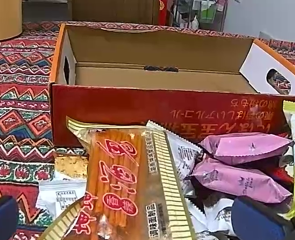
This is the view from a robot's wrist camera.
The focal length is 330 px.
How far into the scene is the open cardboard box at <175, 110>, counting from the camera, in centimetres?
33.1cm
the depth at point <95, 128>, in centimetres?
30.2cm
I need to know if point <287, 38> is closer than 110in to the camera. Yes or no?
Yes
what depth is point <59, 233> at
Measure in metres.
0.195m
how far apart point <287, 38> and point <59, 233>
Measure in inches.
60.9in
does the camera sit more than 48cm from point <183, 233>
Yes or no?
No
